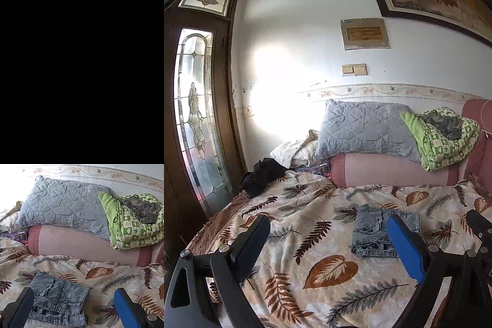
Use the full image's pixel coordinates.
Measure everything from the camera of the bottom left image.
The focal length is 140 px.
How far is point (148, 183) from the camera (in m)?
0.86
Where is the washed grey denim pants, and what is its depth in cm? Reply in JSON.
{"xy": [59, 303], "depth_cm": 43.9}
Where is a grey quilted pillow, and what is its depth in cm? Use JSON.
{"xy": [63, 205], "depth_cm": 78.8}
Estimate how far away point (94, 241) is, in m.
0.80
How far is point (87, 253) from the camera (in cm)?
81.8
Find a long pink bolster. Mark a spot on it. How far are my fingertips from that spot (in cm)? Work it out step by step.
Where the fingertips would meet: at (74, 290), depth ≈ 12.9 cm
Long pink bolster: at (88, 248), depth ≈ 81.2 cm
Ahead = object depth - fingertip depth = 81.2 - 12.9 = 68.3 cm
Right of the fingertips ≈ 9.2 cm
Down from the fingertips ≈ -5.6 cm
Total distance = sqrt(ahead^2 + right^2 + down^2) = sqrt(68.3^2 + 9.2^2 + (-5.6)^2) = 69.1 cm
